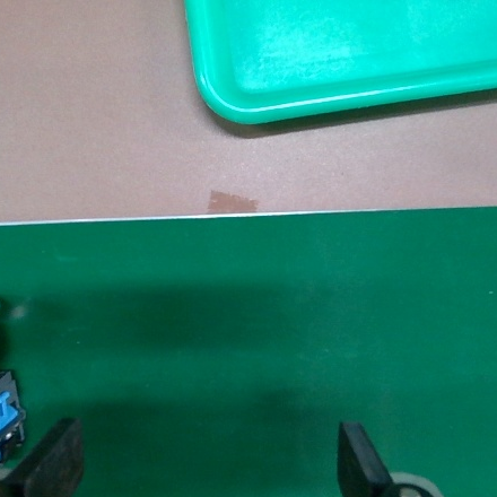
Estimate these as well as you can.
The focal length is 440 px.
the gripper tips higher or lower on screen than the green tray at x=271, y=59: lower
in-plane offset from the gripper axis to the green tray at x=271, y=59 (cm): right 2.9, up 17.4
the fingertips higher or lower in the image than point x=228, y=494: higher
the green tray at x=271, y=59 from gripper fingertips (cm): 21.0
